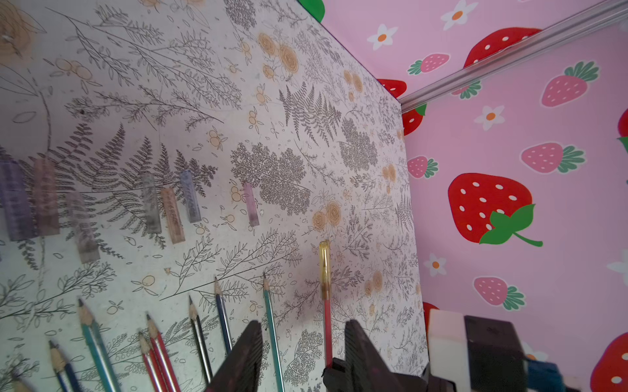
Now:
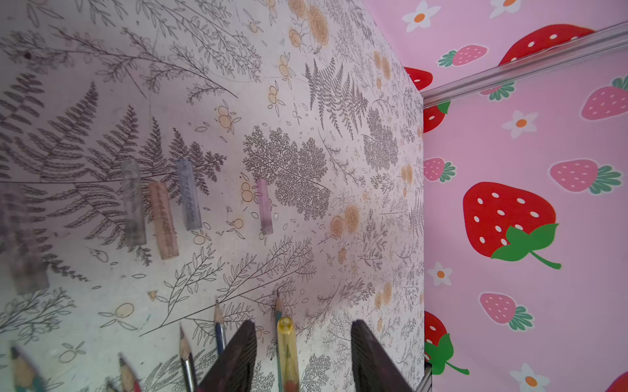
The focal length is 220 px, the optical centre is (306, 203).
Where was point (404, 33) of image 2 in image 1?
[371, 51]
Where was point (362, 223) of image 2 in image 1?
[345, 217]
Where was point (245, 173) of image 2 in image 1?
[233, 179]
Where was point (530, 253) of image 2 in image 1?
[513, 234]
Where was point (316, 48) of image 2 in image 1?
[288, 76]
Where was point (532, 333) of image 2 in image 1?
[525, 312]
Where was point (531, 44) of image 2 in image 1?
[487, 47]
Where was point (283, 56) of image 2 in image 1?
[259, 87]
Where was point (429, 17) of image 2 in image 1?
[391, 36]
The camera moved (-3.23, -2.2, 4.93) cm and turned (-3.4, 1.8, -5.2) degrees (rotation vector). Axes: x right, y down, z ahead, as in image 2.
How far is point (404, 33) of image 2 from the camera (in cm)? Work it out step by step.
In image 1: (371, 51)
Lens distortion: small, but non-square pixels can throw off triangulation
Depth by eye ≈ 44.7 cm
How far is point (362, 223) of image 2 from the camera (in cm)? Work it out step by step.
In image 1: (345, 217)
Lens distortion: small
Without the rotation = (345, 217) rotated by (3.4, -1.8, 5.2) degrees = (337, 207)
Shift in x = 337 − 362 = -25 px
Pixels from centre = 337 − 306 = 31 px
Depth = (focal length × move right − pixels from centre × move ahead) / shift = (220 × (-3.23) − 31 × 4.93) / (-25) = (-710.6 − 152.83) / (-25) = -863.43 / (-25) = 34.5 cm
